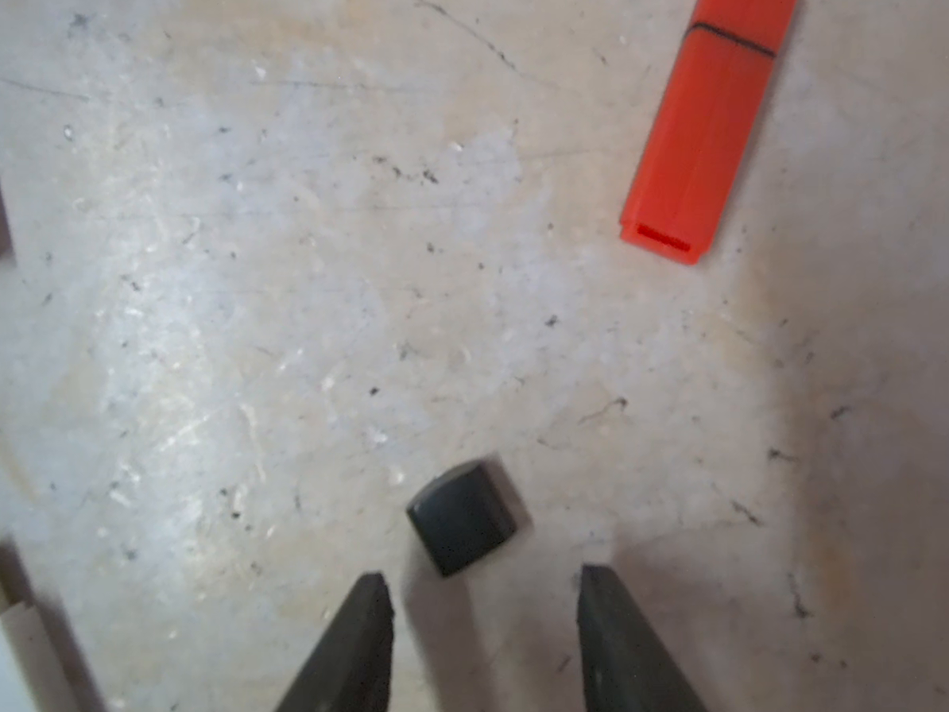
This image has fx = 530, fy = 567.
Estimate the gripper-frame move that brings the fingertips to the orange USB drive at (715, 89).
right: 44 mm, up: 78 mm and forward: 47 mm
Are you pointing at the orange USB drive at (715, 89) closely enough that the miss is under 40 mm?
no
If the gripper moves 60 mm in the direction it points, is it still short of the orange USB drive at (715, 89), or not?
no
